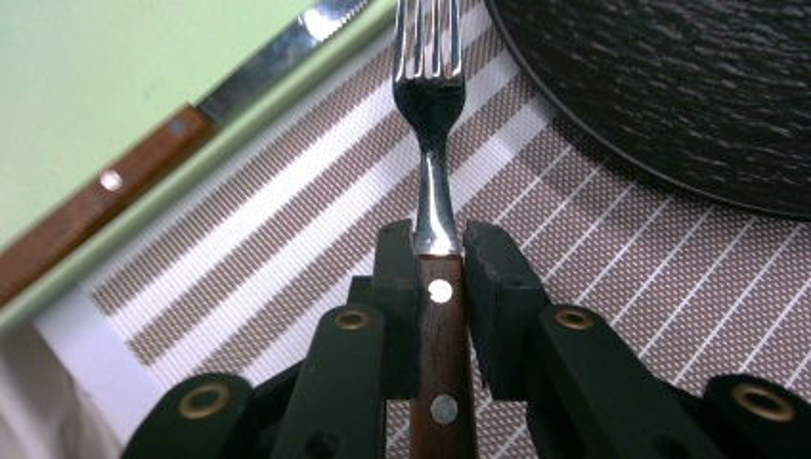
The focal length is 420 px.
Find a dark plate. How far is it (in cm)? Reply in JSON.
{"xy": [678, 77], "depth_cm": 14.9}
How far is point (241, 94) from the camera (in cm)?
15.2
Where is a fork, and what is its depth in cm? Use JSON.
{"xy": [429, 87], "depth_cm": 11.6}
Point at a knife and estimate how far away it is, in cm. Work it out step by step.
Pixel: (176, 138)
Endpoints: (161, 125), (186, 156)
Size in the image = √((186 - 161)² + (156 - 125)²) = 40 px
True size ≈ 1.3 cm
Depth = focal length × true size / size in the image = 420 × 1.3 / 40 = 13.7 cm
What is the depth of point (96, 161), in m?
0.15
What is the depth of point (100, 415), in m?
0.13
